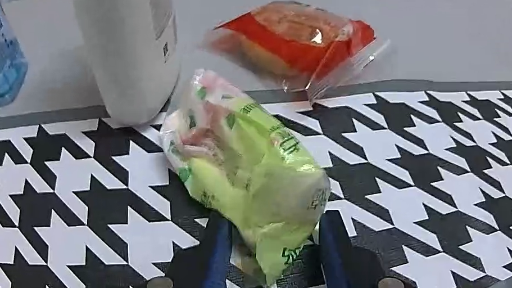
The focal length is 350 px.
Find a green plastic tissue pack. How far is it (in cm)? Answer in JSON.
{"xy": [238, 162], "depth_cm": 11.5}
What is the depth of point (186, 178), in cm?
12.9
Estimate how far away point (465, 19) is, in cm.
26.9
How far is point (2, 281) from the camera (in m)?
0.099
